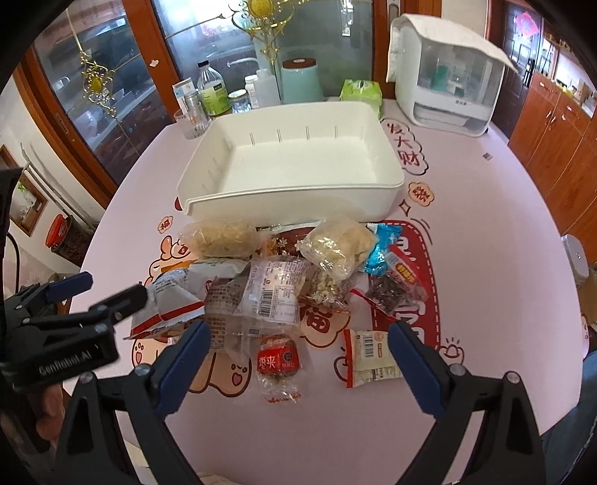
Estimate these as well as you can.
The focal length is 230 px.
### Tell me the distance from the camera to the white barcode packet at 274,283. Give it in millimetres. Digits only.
236

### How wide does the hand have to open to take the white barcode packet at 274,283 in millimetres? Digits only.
57

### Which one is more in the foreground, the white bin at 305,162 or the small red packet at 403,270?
small red packet

